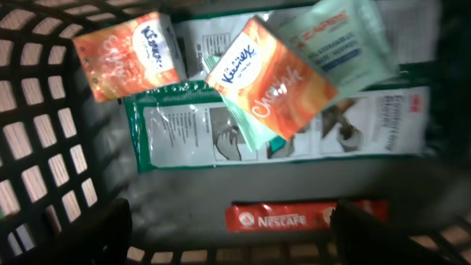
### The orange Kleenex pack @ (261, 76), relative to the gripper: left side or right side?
right

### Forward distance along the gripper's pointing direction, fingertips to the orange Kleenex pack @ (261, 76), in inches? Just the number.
3.6

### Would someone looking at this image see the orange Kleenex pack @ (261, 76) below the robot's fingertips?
no

